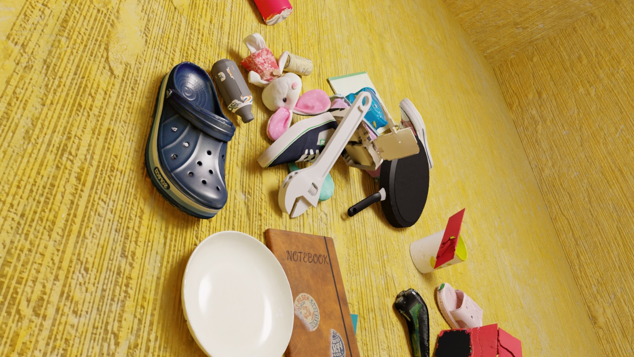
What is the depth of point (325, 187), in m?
0.838
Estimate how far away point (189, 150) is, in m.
0.579
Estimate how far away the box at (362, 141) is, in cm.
91.9
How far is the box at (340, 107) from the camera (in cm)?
103.4
